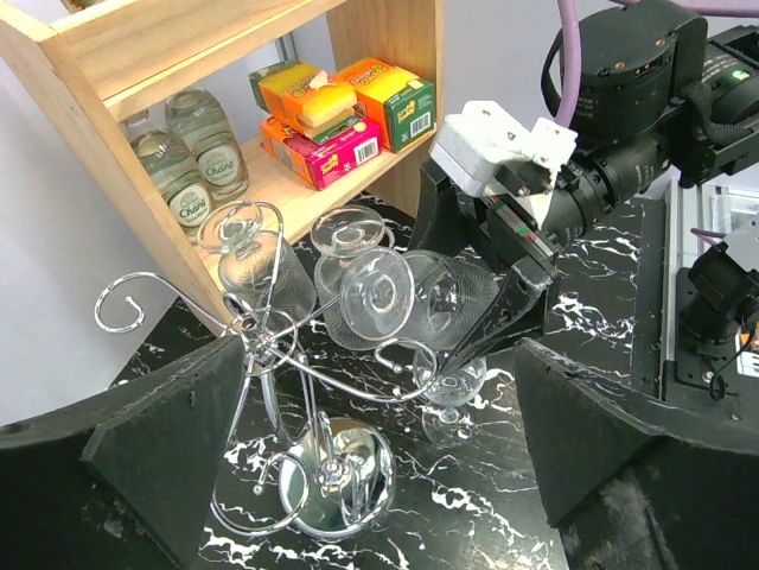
how much further does the gripper need to advance to be level with the rack at (96, 65)
No need to be exact. About 24 cm, forward only.
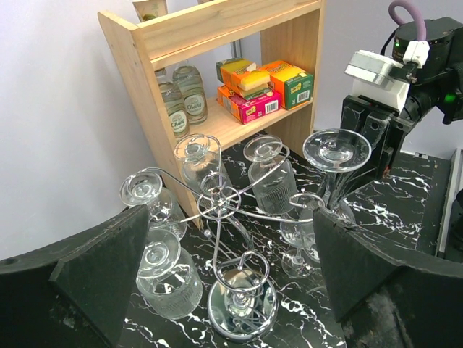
how much further does the gripper need to advance to be level with the rack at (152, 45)
No need to be exact. About 35 cm, forward only.
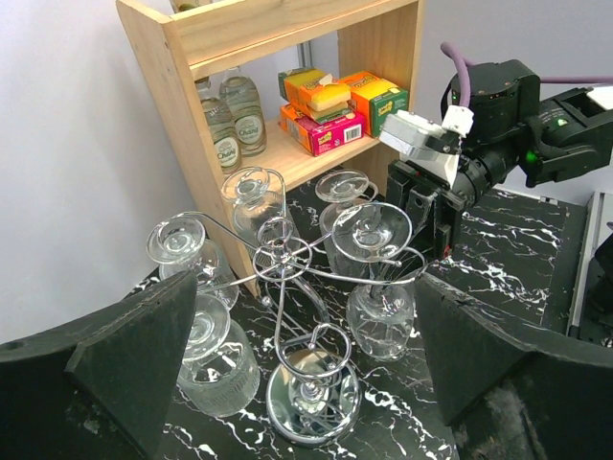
how much further does the gripper need to advance to be level with the rack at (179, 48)
No need to be exact. About 33 cm, forward only.
